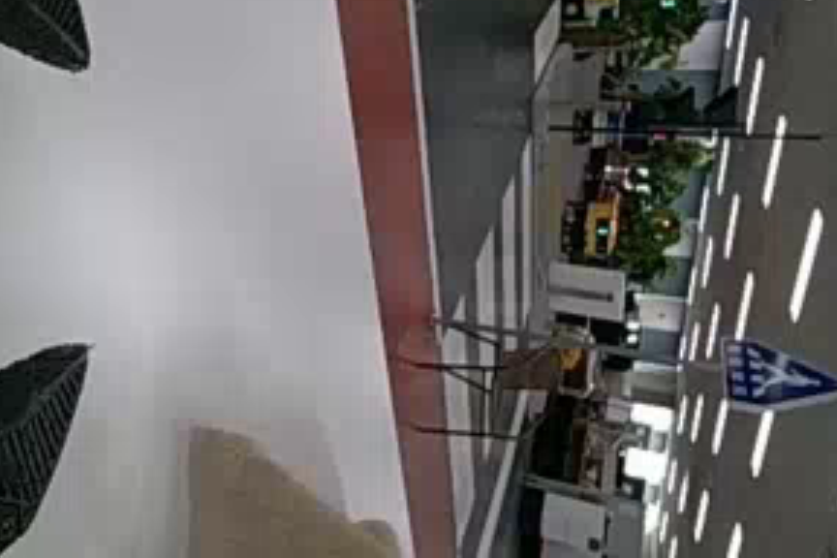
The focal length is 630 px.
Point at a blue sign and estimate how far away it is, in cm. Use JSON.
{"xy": [774, 382], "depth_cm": 302.8}
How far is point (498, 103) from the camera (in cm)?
518.5
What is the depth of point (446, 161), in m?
3.884
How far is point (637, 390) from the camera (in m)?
10.974
